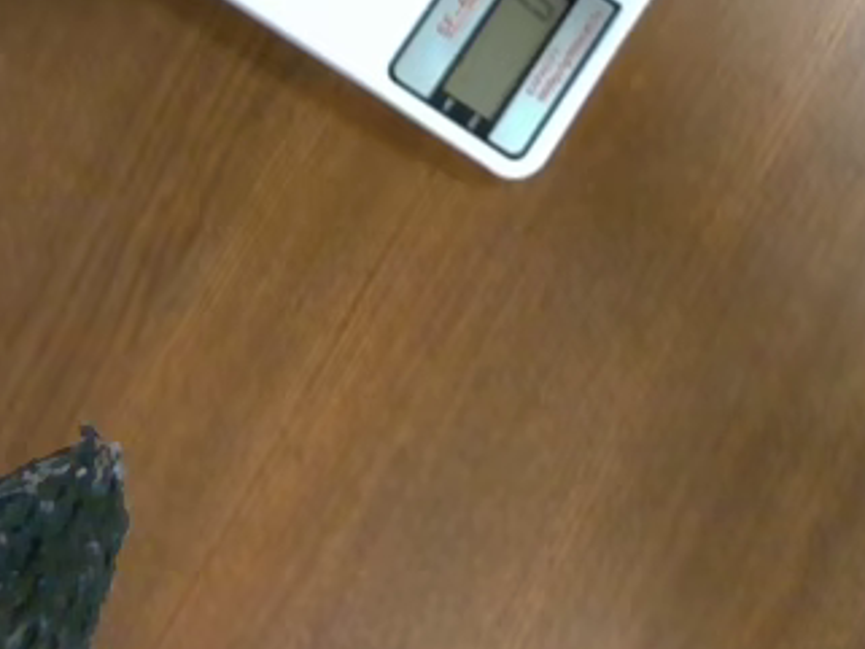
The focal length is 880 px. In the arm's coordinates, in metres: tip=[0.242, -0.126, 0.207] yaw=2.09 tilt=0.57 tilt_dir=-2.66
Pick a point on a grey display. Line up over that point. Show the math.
Grey display: at (524, 14)
Going straight down, the gripper lands at: (524, 359)
Gap right in the picture ≈ -0.003 m
Gap up in the picture ≈ 0.120 m
Picture right, in the arm's axes = (cos(yaw), sin(yaw)) = (cos(2.09), sin(2.09)) = (-0.496, 0.868)
Picture up, in the arm's axes = (-sin(yaw), cos(yaw)) = (-0.868, -0.496)
Move = gap right × picture right + gap up × picture up = -0.003 × (-0.496, 0.868) + 0.120 × (-0.868, -0.496) = (-0.103, -0.062) m
Target = tip + move = (0.242, -0.126) + (-0.103, -0.062) = (0.139, -0.188) m
Length of the move = √((-0.103)² + (-0.062)²) = 0.120 m
Lined up before moving (within 0.02 m)? 0.120 ≥ 0.02, so no
